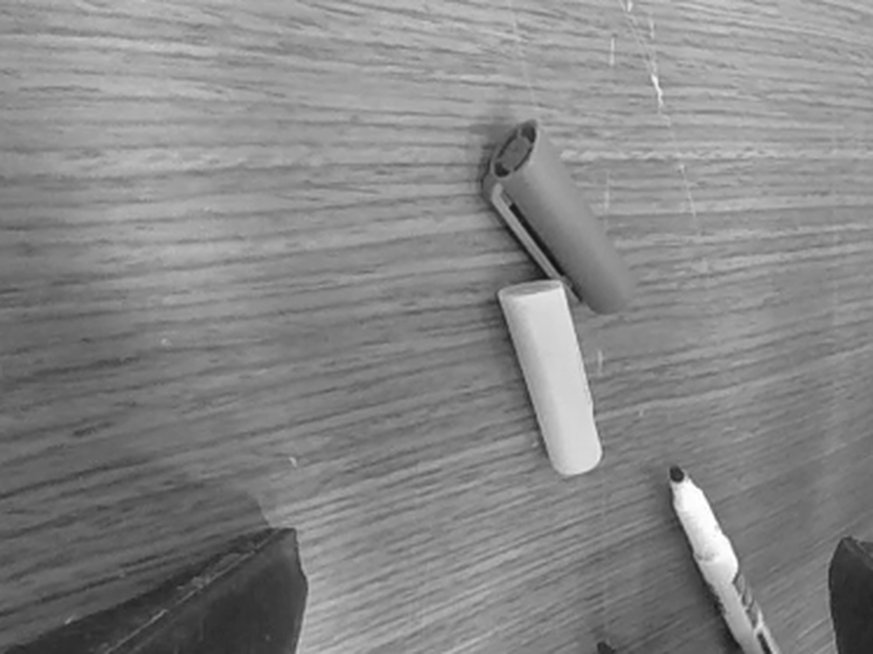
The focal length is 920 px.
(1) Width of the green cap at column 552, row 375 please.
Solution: 1.2 cm
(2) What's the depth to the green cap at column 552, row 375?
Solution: 17.3 cm
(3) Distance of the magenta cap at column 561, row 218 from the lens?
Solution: 16.4 cm
